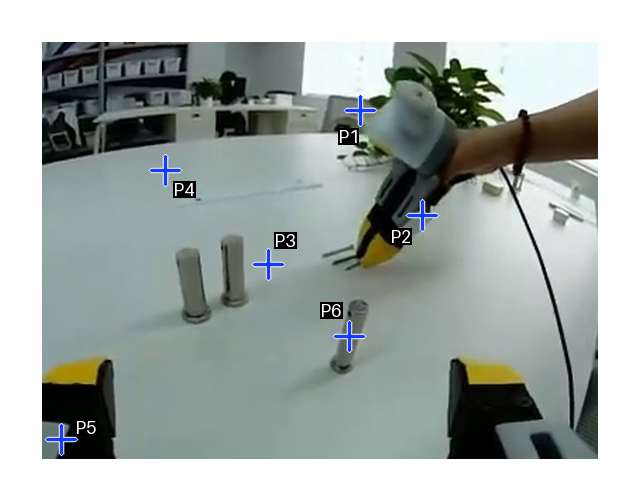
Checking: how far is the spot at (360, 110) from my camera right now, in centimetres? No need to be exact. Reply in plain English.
205 centimetres, roughly.
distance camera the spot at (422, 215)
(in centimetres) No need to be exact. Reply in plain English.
Roughly 28 centimetres from the viewpoint.
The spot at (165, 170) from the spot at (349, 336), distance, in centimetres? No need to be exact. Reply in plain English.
~62 centimetres
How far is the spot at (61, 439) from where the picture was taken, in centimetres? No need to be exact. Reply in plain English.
11 centimetres.
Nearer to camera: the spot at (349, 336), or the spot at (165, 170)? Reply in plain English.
The spot at (349, 336) is nearer the lens.
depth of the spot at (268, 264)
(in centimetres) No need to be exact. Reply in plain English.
33 centimetres from the camera.
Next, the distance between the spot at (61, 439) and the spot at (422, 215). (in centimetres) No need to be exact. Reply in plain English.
About 35 centimetres.
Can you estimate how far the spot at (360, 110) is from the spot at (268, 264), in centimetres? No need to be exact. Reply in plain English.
Somewhere around 204 centimetres.
